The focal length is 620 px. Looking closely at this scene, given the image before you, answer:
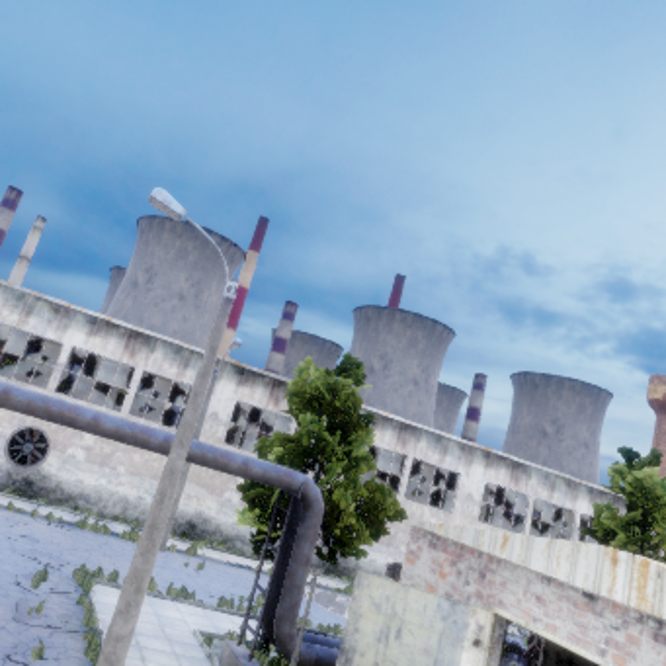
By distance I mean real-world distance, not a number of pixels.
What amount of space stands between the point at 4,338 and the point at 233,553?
24.2m

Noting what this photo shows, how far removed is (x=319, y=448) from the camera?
1969 cm

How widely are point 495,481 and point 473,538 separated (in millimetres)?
31159

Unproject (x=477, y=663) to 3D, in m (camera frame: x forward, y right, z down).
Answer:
(13.24, 2.69, 6.33)

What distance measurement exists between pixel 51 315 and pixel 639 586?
3015 cm

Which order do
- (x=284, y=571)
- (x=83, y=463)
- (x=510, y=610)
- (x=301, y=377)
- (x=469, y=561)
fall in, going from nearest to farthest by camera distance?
1. (x=510, y=610)
2. (x=469, y=561)
3. (x=284, y=571)
4. (x=301, y=377)
5. (x=83, y=463)

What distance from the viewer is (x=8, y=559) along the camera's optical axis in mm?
20613

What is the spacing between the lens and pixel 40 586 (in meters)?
19.0

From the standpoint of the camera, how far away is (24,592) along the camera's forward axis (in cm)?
1801

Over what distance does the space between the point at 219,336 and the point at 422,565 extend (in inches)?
294

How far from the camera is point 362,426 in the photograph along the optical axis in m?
19.8

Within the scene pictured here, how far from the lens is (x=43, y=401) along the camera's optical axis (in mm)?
14849

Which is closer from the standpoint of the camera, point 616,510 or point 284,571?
point 284,571

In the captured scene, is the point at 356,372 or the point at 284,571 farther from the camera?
the point at 356,372

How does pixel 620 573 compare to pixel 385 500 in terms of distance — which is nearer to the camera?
pixel 620 573

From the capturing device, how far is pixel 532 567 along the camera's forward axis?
41.6 ft

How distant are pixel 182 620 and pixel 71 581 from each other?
12.7ft

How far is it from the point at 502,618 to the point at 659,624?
363 cm

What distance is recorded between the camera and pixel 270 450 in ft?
66.3

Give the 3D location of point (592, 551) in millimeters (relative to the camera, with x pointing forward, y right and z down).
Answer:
(11624, 4339, 3665)

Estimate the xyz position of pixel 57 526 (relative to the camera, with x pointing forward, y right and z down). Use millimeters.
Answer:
(27517, -12250, 8446)

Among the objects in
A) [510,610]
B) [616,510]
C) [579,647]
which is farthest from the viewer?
[616,510]

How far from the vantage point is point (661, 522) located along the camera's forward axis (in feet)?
82.6
